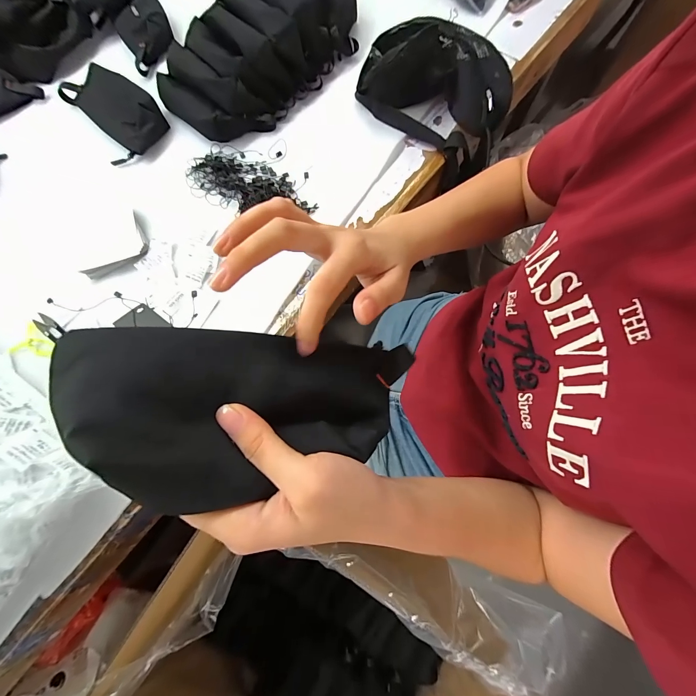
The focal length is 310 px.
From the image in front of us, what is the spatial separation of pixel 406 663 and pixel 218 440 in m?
0.926

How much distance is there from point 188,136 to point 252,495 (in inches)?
24.45

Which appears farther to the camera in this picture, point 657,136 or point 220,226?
point 220,226

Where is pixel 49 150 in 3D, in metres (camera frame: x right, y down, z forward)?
(-0.527, -0.350, 0.544)

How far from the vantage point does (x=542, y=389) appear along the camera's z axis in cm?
21.5

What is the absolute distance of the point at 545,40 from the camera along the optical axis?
1.879ft

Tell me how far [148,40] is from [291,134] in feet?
1.101

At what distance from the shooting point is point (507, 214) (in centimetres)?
33.4

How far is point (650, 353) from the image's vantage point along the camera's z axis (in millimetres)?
173

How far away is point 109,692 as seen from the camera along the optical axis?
1.606 ft

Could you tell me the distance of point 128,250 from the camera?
470mm

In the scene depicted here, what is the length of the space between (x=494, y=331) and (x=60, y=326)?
580mm

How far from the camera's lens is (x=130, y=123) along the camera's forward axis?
503mm

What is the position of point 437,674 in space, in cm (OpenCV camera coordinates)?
(21.1, 76.6, 72.3)

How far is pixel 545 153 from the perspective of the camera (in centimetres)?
28.1

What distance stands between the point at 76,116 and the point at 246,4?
0.354m

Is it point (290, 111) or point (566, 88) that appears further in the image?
point (566, 88)

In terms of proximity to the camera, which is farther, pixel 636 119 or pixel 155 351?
pixel 636 119

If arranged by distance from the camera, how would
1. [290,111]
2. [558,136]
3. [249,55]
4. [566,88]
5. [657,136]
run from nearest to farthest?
[657,136], [558,136], [249,55], [290,111], [566,88]

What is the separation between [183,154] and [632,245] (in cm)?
61.1

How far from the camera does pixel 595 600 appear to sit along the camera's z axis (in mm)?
212

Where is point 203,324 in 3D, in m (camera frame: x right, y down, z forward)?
(-0.209, -0.034, 0.446)

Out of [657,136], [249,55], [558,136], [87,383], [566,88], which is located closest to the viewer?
[87,383]
